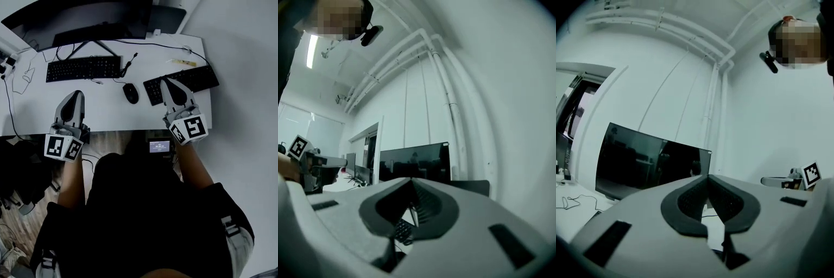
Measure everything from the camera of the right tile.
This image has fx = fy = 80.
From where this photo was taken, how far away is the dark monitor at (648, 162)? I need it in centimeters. 39.0 cm
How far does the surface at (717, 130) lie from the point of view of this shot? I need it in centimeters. 90.1 cm
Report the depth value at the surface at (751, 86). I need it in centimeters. 87.3 cm
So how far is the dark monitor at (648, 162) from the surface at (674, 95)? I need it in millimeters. 668 mm
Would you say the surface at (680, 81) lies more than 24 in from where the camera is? yes
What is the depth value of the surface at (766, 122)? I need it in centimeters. 62.4 cm
